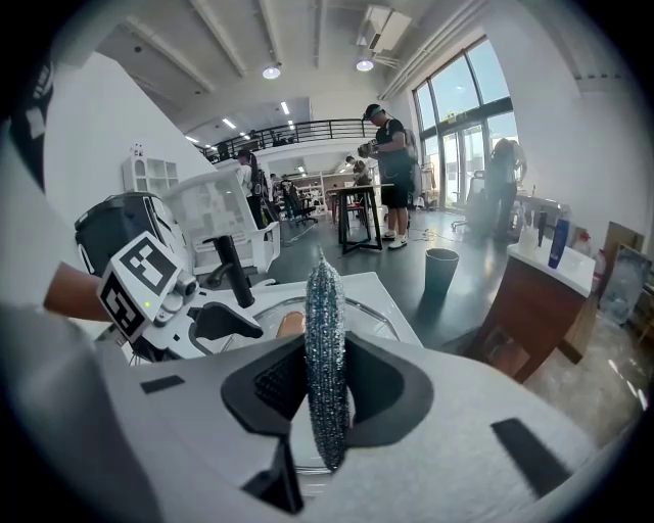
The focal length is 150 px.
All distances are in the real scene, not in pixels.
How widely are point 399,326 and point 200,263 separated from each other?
99.9 cm

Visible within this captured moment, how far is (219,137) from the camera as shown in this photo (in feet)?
14.271

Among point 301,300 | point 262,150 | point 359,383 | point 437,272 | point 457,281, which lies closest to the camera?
point 359,383

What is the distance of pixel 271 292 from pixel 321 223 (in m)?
3.841

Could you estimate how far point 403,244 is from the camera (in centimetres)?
192.5

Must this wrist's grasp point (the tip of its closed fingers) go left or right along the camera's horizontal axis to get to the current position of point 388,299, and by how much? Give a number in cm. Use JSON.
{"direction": "right", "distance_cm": 13.5}

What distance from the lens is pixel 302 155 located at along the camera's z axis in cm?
494.1

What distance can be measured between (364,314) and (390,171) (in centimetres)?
172.2

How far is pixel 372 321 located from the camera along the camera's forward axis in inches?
10.43

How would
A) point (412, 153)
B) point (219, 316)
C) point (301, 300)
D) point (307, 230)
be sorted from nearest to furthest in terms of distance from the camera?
1. point (219, 316)
2. point (301, 300)
3. point (412, 153)
4. point (307, 230)

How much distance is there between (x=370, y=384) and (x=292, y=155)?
6262mm

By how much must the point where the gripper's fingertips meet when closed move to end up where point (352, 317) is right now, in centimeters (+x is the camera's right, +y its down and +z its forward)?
(5.1, 6.9, 18.3)

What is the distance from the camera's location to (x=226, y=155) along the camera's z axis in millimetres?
4657

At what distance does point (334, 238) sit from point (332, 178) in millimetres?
3881

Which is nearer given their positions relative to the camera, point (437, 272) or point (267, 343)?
point (267, 343)

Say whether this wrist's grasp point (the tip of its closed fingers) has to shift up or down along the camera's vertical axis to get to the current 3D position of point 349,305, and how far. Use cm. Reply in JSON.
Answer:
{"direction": "down", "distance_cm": 5.2}

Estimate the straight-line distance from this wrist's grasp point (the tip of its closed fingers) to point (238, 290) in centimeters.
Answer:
31.7

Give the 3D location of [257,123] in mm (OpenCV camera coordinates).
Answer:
(-2748, -5004, 4364)

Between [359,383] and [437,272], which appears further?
[437,272]

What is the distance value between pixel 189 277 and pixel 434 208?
5.585 m

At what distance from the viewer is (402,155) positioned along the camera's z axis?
1.366 meters

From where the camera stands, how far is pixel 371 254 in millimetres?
1817

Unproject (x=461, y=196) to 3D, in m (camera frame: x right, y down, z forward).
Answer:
(3.450, -1.551, 3.140)

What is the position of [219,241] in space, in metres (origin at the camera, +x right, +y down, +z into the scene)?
(-0.241, -0.031, 0.291)

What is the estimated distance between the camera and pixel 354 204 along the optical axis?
291.3cm

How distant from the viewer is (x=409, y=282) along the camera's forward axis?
120.1 cm

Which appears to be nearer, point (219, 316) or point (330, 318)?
point (330, 318)
